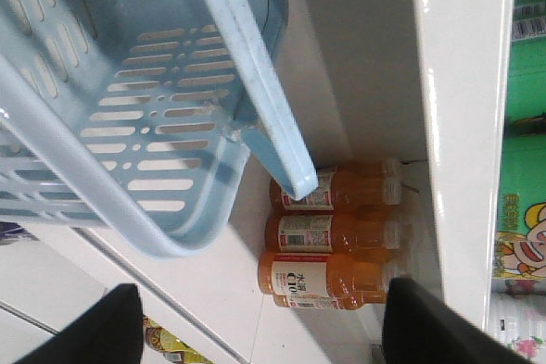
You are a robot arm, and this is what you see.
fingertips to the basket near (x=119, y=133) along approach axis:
23 centimeters
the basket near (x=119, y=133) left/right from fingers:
left 10 centimeters
